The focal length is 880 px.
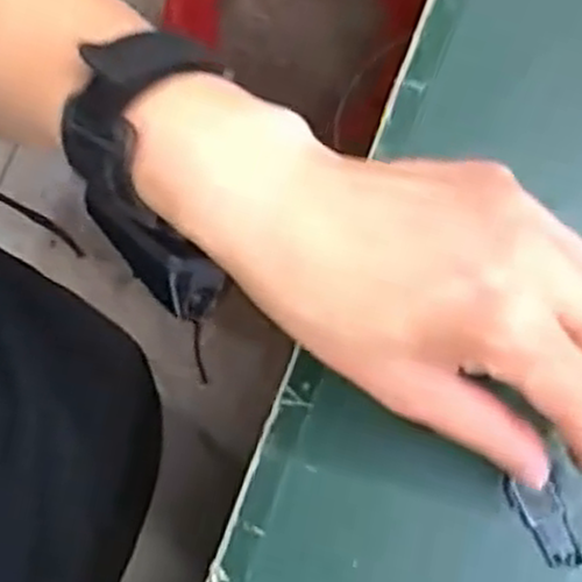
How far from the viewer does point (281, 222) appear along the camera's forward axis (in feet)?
0.862

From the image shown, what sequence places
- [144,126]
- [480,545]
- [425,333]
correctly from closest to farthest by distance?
[425,333]
[144,126]
[480,545]

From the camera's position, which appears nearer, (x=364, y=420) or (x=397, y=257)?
(x=397, y=257)

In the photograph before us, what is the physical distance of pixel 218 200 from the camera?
10.61 inches

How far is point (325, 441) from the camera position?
321 millimetres

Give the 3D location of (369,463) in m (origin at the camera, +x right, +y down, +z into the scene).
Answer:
(0.028, 0.062, 0.319)

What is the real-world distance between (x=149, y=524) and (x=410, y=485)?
0.578 feet

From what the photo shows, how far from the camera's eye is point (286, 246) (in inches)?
10.29

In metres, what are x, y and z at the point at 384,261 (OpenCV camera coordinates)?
(0.026, -0.008, 0.250)

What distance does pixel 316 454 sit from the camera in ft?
1.045

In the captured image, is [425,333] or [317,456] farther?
[317,456]

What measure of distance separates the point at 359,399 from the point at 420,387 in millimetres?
62

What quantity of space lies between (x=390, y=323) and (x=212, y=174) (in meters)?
0.072

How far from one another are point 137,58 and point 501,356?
0.475 ft

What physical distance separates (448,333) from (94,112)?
132 millimetres

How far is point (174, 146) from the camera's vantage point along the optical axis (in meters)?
0.274

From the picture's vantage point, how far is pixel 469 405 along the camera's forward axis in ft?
0.897

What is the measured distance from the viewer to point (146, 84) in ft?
0.906

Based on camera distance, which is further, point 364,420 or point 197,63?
point 364,420

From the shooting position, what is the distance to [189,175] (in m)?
0.272

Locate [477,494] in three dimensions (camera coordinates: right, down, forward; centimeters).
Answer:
(6.6, 7.3, 31.7)

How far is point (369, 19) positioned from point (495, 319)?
63.7cm

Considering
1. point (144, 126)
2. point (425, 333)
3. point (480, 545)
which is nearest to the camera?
point (425, 333)
